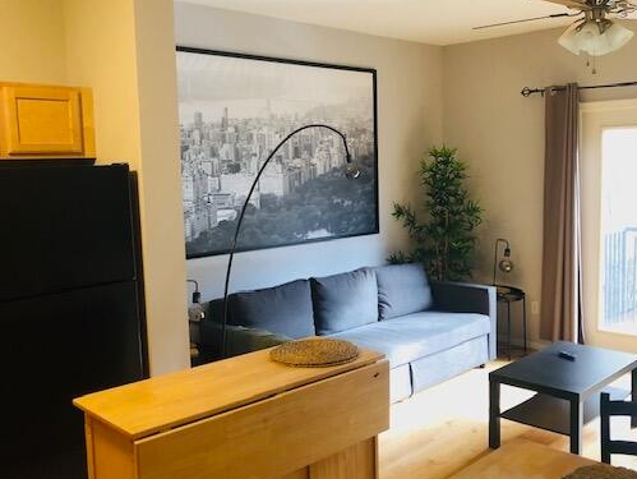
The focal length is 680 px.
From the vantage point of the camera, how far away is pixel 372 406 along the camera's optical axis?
2513 mm

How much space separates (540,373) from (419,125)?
9.24 feet

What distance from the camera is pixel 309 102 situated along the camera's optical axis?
16.0 ft

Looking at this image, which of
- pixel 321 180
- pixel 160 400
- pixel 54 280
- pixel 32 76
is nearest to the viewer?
pixel 160 400

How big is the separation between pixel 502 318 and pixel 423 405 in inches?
65.4

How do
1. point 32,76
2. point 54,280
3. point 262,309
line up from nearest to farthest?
point 54,280
point 32,76
point 262,309

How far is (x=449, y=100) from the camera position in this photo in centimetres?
597

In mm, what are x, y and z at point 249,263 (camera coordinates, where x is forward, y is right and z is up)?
(4594, -463, -163)

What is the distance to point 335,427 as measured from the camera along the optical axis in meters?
2.40

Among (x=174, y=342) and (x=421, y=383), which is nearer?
(x=174, y=342)

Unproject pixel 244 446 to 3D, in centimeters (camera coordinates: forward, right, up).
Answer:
(216, -23, -65)

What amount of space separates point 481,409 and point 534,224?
1.84 metres

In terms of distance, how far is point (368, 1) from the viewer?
13.9 feet

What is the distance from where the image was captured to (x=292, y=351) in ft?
8.21

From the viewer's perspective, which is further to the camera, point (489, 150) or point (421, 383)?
point (489, 150)

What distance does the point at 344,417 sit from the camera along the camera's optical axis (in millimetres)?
2422

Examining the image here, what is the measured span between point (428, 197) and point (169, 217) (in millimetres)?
3060

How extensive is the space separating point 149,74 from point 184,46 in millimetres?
1059

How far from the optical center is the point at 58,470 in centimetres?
304

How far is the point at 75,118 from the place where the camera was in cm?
338

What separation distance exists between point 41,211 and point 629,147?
4.01m

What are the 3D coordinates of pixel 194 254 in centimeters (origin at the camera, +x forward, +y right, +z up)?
(427, -77, -10)

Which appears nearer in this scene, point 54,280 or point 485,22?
point 54,280
